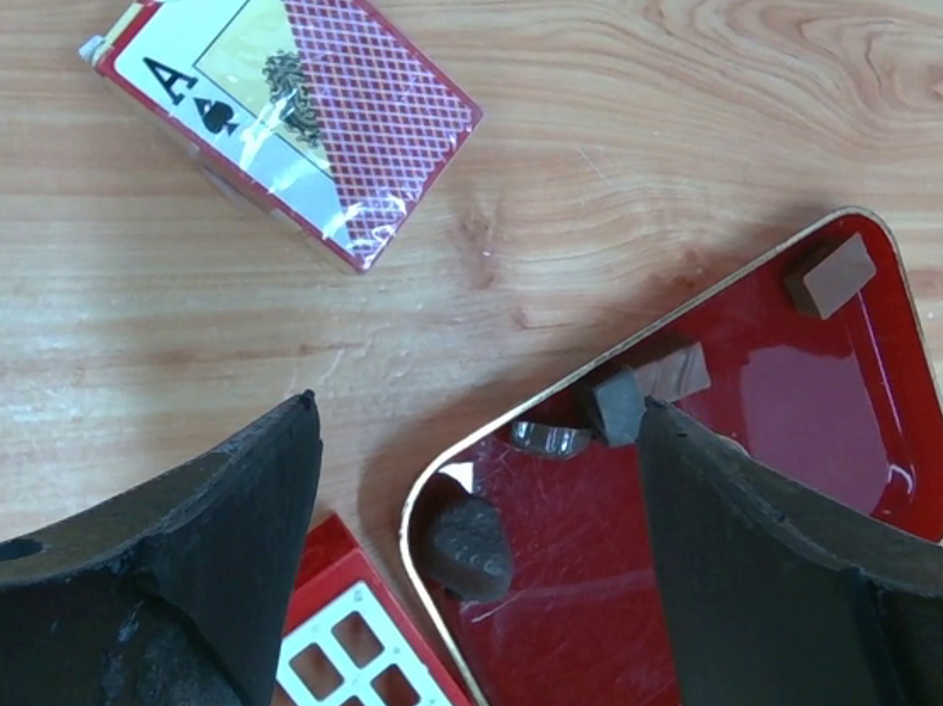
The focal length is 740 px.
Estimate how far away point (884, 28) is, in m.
0.323
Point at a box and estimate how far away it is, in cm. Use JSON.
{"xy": [308, 106], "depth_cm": 20.9}
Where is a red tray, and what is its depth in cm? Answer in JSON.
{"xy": [824, 392], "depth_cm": 32.0}
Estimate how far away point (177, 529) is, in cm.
8.1
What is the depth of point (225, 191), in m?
0.221
